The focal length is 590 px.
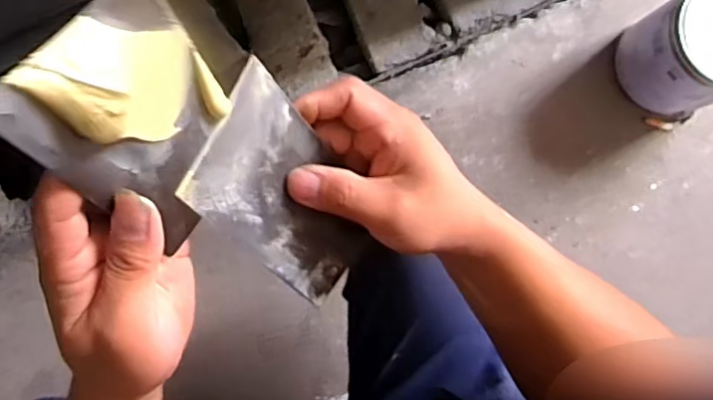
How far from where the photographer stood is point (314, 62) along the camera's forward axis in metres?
0.959

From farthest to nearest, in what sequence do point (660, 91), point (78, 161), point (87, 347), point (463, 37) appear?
point (463, 37), point (660, 91), point (87, 347), point (78, 161)

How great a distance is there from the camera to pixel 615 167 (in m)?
0.939

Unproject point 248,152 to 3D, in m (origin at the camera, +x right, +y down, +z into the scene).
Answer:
(-0.054, -0.023, 0.288)

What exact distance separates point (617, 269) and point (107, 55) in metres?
0.897

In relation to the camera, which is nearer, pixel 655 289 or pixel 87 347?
pixel 87 347

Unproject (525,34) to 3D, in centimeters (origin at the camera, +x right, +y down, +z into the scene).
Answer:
(25.7, -25.7, 95.0)

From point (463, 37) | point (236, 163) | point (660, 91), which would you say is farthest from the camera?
point (463, 37)

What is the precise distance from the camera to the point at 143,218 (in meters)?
0.230

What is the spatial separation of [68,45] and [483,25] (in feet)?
2.941

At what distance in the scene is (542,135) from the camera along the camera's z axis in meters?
0.929

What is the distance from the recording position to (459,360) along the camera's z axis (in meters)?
0.542

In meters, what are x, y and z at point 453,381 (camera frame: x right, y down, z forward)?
(0.083, 0.160, 0.538)

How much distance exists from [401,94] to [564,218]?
0.303m

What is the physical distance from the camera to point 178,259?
292 mm

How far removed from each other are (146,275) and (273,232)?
0.092 m

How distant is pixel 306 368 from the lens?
2.845 ft

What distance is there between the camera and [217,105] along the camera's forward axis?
0.258 metres

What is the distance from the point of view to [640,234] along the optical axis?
0.942 meters

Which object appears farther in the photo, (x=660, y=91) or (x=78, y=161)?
(x=660, y=91)

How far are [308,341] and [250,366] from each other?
0.091 metres

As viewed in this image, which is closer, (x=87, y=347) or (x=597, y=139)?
(x=87, y=347)

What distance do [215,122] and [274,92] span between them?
0.037 m
